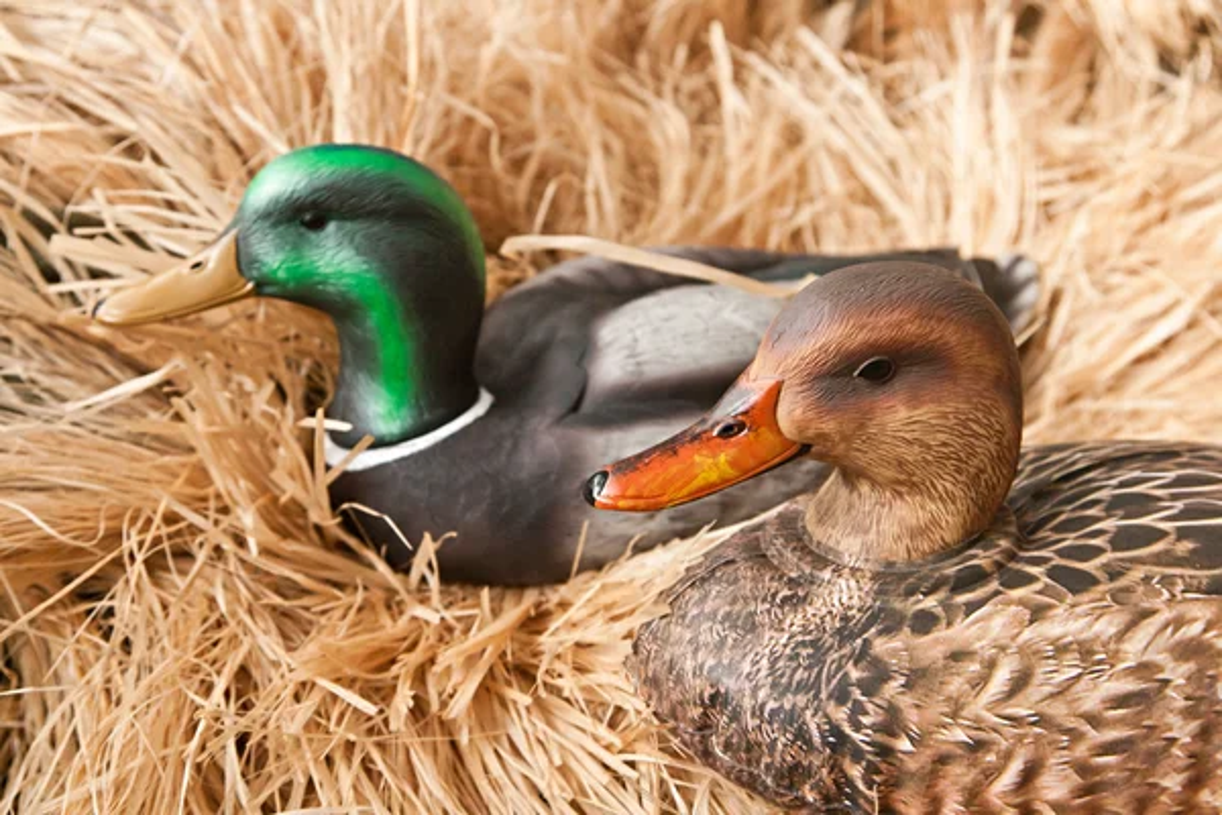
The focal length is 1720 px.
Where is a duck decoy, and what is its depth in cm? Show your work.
Location: (495, 365)
Opposite edges: (104, 300), (1017, 316)
Apparent size = √((1017 - 104)² + (316 - 300)²) = 913 px
True size ≈ 35.0 cm
Distance from the camera = focal length · true size / apparent size = 1720 · 35.0 / 913 = 65.9 cm
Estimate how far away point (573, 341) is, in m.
0.685
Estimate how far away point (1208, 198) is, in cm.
79.2
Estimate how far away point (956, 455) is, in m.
0.549
